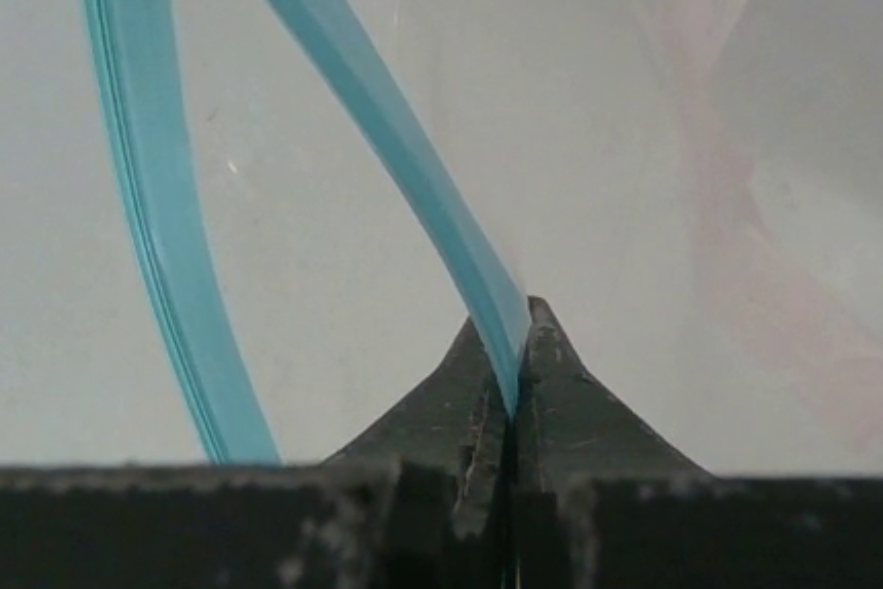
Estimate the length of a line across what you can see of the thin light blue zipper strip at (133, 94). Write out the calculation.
Physical size ≈ 2.9 cm
Endpoints: (100, 101), (179, 85)
Apparent size = sqrt((179 - 100)^2 + (101 - 85)^2) = 81 px
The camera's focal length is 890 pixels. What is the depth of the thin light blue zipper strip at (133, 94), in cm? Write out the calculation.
Depth = focal length * physical size / apparent size = 890 * 2.9 / 81 = 31.9 cm
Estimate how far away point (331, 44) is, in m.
0.30
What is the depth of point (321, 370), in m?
0.32
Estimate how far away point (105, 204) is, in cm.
31.9
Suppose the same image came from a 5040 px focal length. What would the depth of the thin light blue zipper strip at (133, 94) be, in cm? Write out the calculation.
Depth = focal length * physical size / apparent size = 5040 * 2.9 / 81 = 180.4 cm
